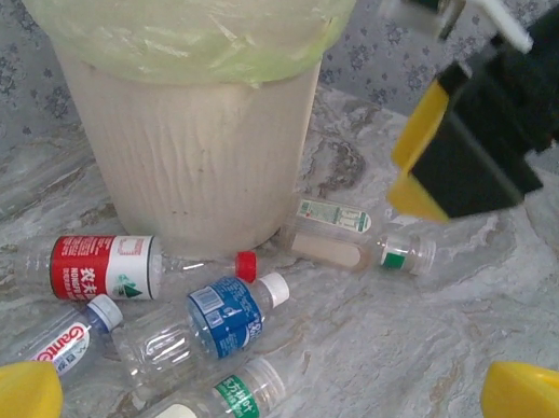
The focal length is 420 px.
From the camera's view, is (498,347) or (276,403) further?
(498,347)

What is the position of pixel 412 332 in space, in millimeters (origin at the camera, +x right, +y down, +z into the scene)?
(133, 123, 421)

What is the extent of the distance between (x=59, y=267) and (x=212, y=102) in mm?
211

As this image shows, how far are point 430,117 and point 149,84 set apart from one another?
0.198 metres

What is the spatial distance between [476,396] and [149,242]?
0.332m

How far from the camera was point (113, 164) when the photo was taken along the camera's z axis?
38.8 cm

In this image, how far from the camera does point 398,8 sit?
22.8 cm

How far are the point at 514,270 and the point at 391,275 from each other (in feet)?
0.479

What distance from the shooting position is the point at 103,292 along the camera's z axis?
388mm

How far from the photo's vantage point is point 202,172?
367 millimetres

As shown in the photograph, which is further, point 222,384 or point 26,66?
point 26,66

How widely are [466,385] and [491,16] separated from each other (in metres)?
0.314

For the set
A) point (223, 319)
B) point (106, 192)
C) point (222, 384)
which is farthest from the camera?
point (106, 192)

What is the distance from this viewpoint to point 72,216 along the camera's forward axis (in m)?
0.500

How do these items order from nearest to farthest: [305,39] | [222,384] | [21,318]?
[305,39] < [222,384] < [21,318]

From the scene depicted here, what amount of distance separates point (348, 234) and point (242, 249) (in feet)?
0.388

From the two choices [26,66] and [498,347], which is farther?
[26,66]

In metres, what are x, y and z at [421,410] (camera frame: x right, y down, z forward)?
(0.124, 0.177, 0.365)

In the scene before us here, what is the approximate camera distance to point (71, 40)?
0.875ft

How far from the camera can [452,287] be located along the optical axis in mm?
466

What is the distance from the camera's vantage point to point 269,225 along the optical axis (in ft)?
1.558

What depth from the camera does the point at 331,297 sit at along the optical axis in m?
0.443

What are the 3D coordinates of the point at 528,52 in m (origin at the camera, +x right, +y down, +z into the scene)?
(0.127, -0.080, 0.222)
